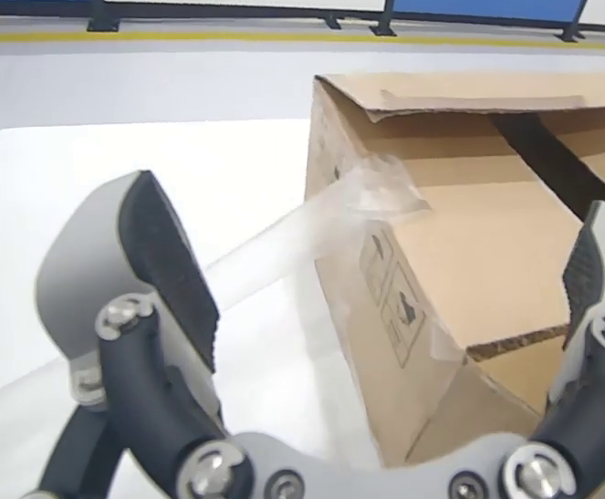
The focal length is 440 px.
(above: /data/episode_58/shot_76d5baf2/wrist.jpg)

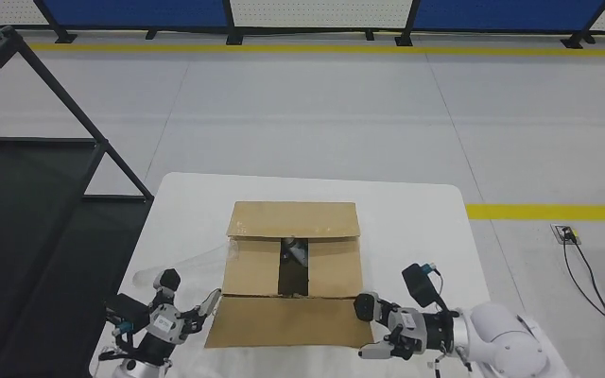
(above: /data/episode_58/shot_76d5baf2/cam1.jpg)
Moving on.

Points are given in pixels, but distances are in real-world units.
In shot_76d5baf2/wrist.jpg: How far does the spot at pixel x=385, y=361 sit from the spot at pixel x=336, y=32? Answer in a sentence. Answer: It comes to 2.642m.
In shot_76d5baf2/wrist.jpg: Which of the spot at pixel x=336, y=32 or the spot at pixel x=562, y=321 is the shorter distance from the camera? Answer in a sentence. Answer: The spot at pixel x=562, y=321 is nearer the lens.
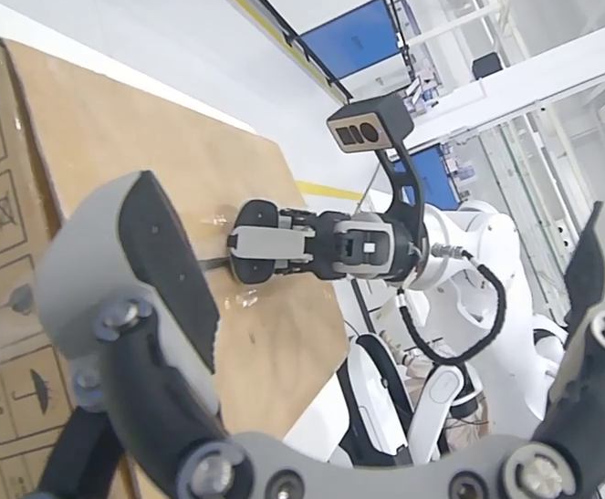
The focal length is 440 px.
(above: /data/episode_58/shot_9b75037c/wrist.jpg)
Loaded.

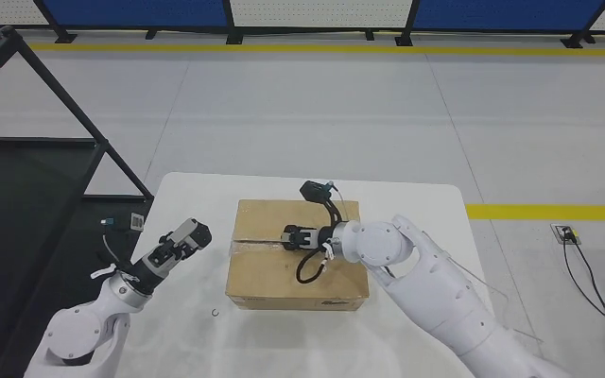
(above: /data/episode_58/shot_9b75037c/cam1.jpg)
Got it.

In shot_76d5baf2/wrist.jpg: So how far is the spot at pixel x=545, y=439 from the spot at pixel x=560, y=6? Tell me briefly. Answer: Just about 3.671m.
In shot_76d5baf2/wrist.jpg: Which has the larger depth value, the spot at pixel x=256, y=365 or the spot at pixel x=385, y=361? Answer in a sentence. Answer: That's the spot at pixel x=256, y=365.
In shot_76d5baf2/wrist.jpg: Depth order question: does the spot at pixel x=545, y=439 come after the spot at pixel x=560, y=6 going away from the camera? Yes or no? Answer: no
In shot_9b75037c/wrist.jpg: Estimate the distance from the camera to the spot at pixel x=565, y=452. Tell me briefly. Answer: Looks like 0.063m.
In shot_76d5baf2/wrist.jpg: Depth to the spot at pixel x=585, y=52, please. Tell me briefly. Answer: Looks like 2.718m.
